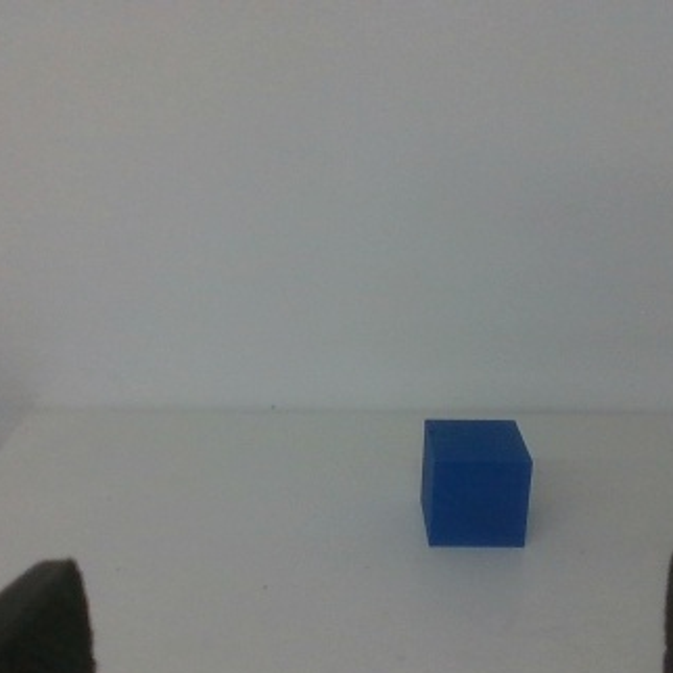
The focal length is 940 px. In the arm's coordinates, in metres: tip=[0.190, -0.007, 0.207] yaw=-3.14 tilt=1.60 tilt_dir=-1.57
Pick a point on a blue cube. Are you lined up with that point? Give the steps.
Blue cube: pixel (475, 481)
Spot straight below the gripper: below the image
Offset right in the image: about 0.060 m
Offset up in the image: about 0.333 m
Image right, in the arm's axes = (cos(yaw), sin(yaw)) = (cos(-3.14), sin(-3.14)) = (-1.000, -0.002)
Image up, in the arm's axes = (-sin(yaw), cos(yaw)) = (0.002, -1.000)
Move = offset right * image right + offset up * image up = 0.060 * (-1.000, -0.002) + 0.333 * (0.002, -1.000) = (-0.059, -0.333) m
Goal = tip + move = (0.190, -0.007) + (-0.059, -0.333) = (0.131, -0.340) m
Length of the move = sqrt((-0.059)^2 + (-0.333)^2) = 0.338 m
Lined up (within 0.02 m)? 0.338 >= 0.02, so no
